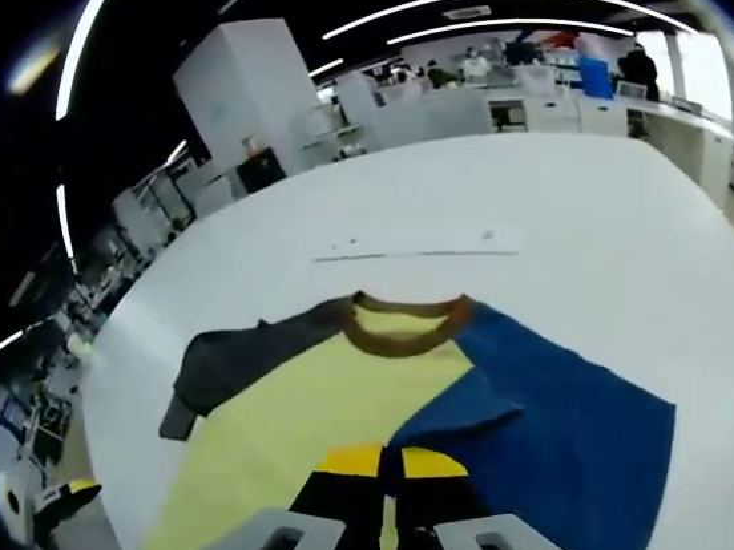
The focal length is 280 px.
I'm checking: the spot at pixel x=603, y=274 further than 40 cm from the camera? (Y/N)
N.
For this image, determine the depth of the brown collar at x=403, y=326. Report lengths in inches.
Roughly 10.1 in.
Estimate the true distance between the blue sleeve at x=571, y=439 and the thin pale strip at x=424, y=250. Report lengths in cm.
Roughly 27.1 cm.
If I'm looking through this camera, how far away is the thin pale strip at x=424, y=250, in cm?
Roughly 35.0 cm.
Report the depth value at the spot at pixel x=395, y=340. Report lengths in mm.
Roughly 246 mm.
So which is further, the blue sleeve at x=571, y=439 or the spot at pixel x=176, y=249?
The spot at pixel x=176, y=249.
